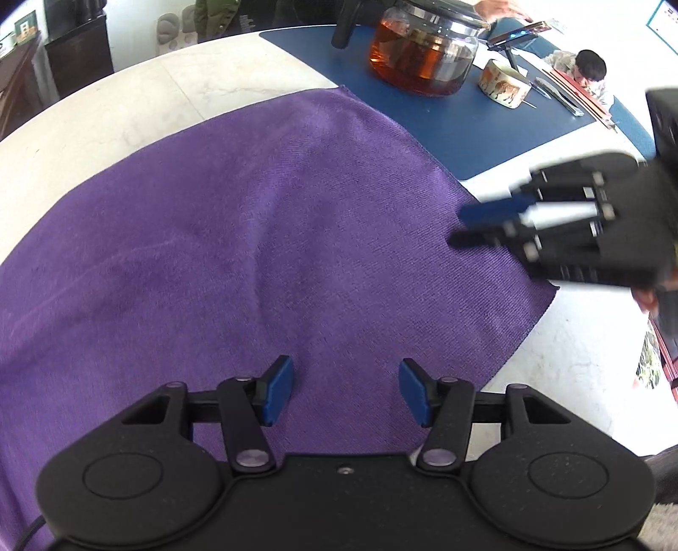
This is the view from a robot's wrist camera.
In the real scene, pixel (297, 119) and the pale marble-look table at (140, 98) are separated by 0.189 meters, point to point.
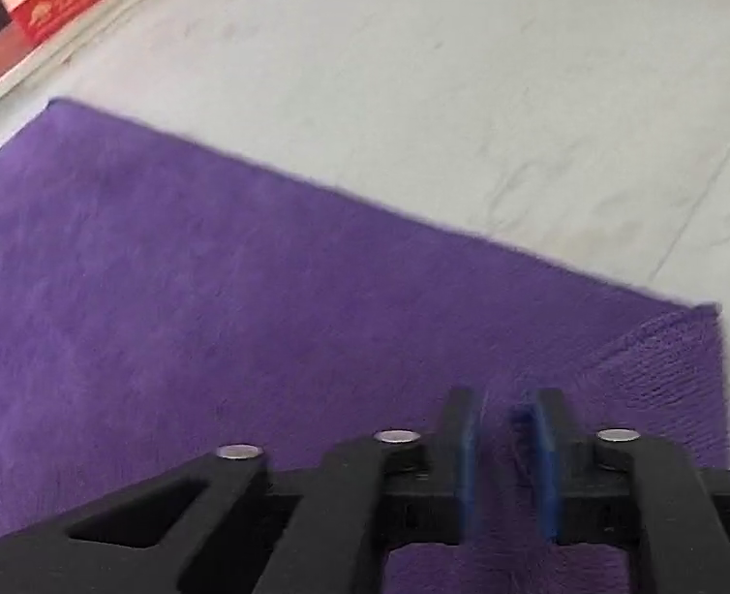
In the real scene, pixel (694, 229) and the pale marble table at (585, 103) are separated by 0.095 meters, point to point.
